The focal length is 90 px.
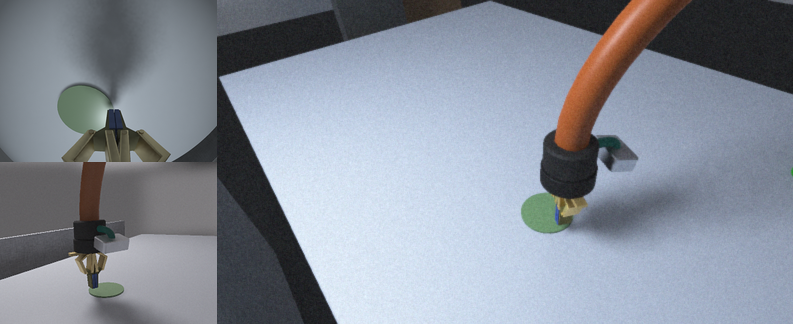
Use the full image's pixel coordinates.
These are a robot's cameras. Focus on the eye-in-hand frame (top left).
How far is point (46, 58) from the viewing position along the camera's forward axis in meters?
0.12

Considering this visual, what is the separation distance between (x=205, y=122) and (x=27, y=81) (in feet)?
1.51

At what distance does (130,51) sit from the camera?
0.12 metres

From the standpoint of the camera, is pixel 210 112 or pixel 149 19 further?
pixel 210 112

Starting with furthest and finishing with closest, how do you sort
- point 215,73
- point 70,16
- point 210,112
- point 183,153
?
1. point 183,153
2. point 210,112
3. point 215,73
4. point 70,16

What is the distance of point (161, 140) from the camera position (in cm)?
16.0

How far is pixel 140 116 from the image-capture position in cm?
14.1

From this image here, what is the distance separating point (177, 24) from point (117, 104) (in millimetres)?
164

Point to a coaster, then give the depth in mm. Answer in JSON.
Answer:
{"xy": [84, 108], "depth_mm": 131}

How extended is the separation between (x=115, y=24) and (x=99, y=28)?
0.073 ft

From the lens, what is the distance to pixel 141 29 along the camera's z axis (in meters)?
0.11

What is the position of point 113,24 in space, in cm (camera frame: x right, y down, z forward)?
(0.7, -7.5, 10.8)

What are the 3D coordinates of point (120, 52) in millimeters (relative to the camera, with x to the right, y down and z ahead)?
(15, -37, 117)

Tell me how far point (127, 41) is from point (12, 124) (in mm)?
364

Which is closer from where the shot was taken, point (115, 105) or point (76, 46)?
point (76, 46)

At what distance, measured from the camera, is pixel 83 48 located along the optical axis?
0.12 meters

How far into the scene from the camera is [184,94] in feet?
0.44

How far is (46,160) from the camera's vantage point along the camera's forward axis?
0.19 m
